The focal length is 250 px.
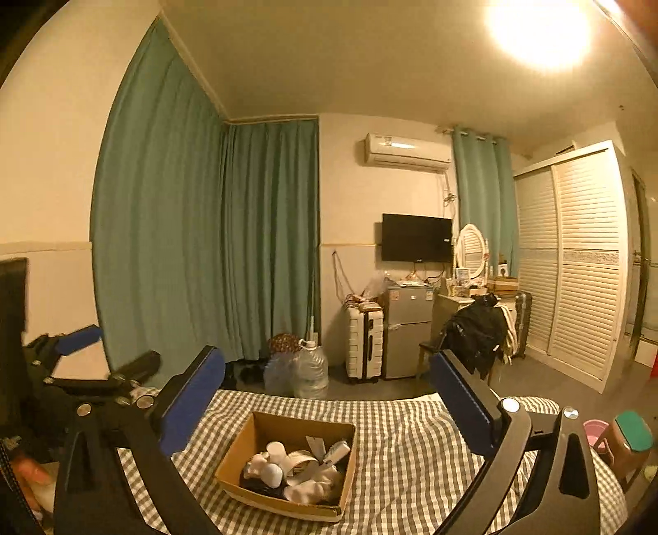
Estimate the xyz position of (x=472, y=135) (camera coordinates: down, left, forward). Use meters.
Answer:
(-1.581, -1.643, 2.200)

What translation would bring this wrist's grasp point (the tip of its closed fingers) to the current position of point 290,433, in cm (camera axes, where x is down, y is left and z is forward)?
(29.1, 7.8, 32.2)

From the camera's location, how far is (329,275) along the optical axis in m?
2.329

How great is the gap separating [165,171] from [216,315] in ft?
4.343

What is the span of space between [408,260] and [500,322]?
1.202 m

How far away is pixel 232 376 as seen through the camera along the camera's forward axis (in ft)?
6.565

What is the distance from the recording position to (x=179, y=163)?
4.378 feet

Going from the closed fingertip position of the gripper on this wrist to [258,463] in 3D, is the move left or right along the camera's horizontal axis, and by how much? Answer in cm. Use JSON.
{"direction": "left", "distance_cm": 13.6}

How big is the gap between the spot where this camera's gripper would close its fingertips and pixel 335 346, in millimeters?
2323

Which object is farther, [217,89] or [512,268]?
[512,268]

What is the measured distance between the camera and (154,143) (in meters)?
1.014

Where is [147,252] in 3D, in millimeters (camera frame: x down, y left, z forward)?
(-120, 935, 1074)

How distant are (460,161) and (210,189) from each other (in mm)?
2481

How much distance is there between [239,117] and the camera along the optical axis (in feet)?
7.142

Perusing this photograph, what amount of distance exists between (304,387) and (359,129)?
2.413 m

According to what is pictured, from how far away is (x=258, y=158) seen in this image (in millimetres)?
2265

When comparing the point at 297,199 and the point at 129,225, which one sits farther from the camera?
the point at 297,199

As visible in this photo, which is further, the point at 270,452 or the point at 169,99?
the point at 169,99

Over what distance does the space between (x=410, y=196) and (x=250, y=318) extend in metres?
1.955

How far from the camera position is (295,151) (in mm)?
2285

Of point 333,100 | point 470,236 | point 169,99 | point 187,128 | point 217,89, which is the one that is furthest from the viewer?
point 470,236

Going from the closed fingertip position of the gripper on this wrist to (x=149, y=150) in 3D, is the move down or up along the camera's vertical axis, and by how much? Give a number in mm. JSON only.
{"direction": "up", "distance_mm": 709}

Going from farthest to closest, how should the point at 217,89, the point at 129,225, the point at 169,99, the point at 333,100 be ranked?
the point at 333,100, the point at 217,89, the point at 169,99, the point at 129,225

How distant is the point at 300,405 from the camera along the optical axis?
2.055 feet

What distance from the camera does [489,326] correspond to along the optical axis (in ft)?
3.876

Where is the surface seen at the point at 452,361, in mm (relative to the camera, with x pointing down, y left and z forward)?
(36, -52, 93)

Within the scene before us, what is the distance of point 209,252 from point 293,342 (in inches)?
43.86
